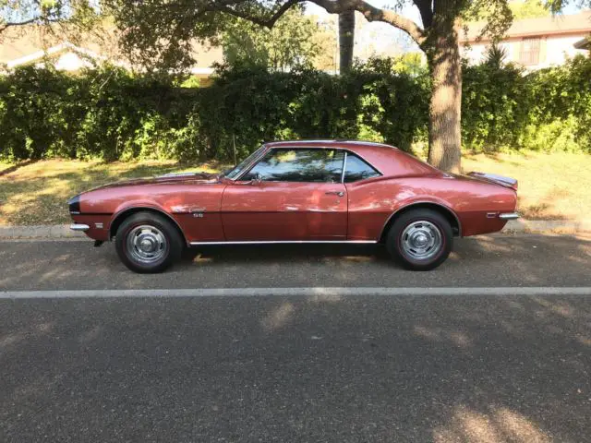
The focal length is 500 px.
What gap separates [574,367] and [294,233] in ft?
9.33

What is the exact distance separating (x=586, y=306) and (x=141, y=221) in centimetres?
423

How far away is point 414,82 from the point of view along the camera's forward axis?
40.1 feet

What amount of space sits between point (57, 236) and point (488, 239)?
590 centimetres

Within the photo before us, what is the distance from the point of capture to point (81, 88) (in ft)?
41.7

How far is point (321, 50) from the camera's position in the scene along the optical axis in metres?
36.7

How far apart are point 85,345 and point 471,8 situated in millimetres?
8161

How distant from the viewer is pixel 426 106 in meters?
12.5

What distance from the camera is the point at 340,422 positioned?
2.69 meters

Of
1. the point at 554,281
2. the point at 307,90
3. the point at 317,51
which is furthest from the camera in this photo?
the point at 317,51

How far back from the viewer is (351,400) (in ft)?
9.48

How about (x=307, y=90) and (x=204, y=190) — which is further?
(x=307, y=90)

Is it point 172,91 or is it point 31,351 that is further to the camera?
point 172,91

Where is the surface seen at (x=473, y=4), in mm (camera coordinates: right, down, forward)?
(3062, -3746, 8633)

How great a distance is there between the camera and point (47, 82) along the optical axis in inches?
508

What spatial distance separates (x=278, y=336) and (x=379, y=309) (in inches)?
38.7

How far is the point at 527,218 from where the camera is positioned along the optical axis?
24.5ft

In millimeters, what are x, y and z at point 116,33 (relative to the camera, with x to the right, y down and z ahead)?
(-4384, -4611, 12297)

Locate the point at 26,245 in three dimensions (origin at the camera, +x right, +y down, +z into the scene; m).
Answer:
(-3.51, 0.32, 6.54)

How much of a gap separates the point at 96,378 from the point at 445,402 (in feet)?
6.99

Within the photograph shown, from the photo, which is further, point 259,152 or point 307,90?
point 307,90

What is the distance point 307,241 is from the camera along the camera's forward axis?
5312mm

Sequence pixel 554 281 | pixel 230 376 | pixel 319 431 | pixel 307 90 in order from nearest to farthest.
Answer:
pixel 319 431 → pixel 230 376 → pixel 554 281 → pixel 307 90
